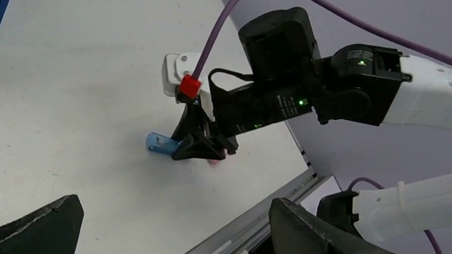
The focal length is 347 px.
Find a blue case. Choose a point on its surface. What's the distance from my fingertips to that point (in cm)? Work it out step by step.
Where the fingertips would meet: pixel (173, 204), depth: about 14.9 cm
Blue case: pixel (161, 142), depth: about 48.7 cm
Ahead = object depth - fingertip depth = 48.7 - 14.9 = 33.8 cm
Right of the fingertips: about -3.1 cm
Down from the fingertips: about -4.8 cm
Straight-line distance = sqrt(ahead^2 + right^2 + down^2) = sqrt(33.8^2 + (-3.1)^2 + (-4.8)^2) = 34.3 cm
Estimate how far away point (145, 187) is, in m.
0.464
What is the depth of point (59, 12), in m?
0.477
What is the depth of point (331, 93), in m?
0.350
